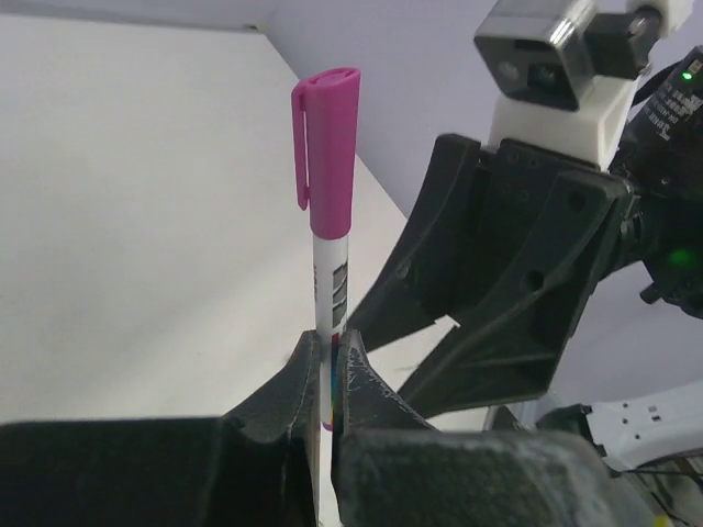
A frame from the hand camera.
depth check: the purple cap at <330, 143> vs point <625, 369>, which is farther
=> Point <625, 369>
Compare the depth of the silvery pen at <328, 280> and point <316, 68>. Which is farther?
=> Point <316, 68>
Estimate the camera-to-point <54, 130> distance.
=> 38.3 cm
